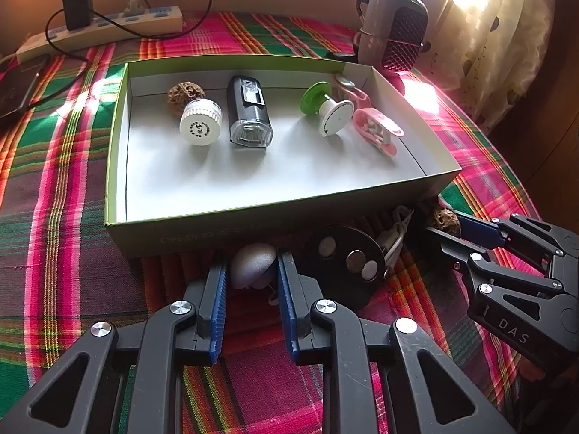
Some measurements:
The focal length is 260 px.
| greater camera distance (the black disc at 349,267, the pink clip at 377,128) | pink clip |
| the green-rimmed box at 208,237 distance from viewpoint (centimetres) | 12 |
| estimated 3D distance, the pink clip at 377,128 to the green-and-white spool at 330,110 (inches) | 2 |
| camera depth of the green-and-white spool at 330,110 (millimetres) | 181 |
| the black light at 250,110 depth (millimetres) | 172 |
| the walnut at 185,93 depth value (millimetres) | 173 |
